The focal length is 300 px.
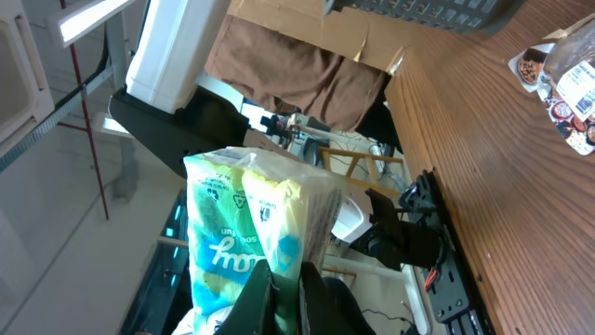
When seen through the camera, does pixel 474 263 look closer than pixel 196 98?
No

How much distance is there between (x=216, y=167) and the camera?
0.09m

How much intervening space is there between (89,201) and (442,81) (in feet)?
13.64

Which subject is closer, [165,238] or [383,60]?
[383,60]

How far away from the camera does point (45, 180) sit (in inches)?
117.56

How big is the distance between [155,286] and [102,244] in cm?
77.5

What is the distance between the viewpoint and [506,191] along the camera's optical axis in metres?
0.40

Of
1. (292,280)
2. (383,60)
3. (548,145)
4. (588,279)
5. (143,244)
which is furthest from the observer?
(143,244)

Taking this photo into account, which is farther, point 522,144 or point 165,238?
point 165,238

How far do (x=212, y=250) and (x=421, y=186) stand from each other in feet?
1.70

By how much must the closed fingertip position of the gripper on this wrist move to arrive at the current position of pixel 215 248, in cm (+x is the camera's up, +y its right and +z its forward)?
(0.7, -2.7, 0.8)

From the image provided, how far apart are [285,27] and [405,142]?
455mm

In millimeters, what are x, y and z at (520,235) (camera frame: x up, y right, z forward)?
(-84, 271, 358)

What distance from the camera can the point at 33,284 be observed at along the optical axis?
112.74 inches

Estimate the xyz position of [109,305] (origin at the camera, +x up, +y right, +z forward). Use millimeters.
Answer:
(-1457, -1933, 3106)

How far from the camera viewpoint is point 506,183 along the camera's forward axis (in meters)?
0.40

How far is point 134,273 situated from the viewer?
3.41 m

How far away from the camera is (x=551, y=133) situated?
1.170 ft

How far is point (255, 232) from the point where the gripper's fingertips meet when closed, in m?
0.02

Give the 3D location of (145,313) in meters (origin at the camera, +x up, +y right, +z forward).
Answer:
(-1.654, -1.676, 3.353)

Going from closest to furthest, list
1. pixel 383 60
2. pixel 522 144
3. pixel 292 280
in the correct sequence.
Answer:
pixel 292 280
pixel 522 144
pixel 383 60

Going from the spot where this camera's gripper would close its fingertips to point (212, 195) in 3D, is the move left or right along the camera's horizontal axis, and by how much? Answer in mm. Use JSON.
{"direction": "left", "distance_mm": 27}

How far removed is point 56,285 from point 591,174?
4006 millimetres

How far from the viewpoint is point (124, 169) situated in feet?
13.26

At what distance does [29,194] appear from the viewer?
9.160 ft

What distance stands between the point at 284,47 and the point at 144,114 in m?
0.73

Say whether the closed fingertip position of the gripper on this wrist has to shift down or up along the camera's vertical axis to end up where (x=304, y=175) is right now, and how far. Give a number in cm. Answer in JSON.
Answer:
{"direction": "up", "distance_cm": 3.2}
